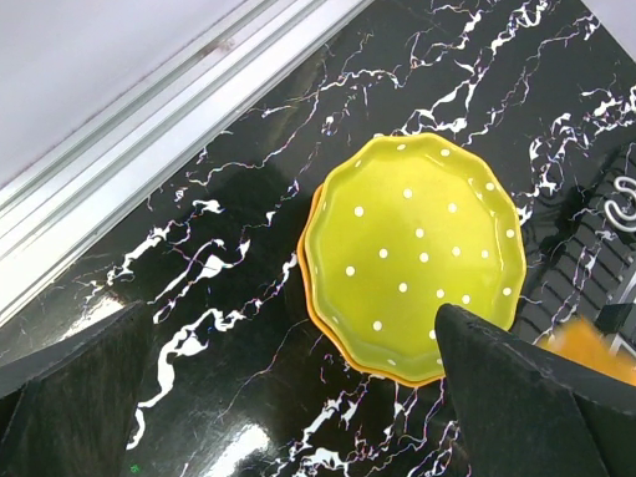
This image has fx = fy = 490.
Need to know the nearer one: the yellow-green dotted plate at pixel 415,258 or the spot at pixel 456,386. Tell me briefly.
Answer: Looks like the spot at pixel 456,386.
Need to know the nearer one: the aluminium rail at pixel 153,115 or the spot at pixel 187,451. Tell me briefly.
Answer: Looks like the spot at pixel 187,451.
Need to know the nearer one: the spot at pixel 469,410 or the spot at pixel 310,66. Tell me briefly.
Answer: Looks like the spot at pixel 469,410.
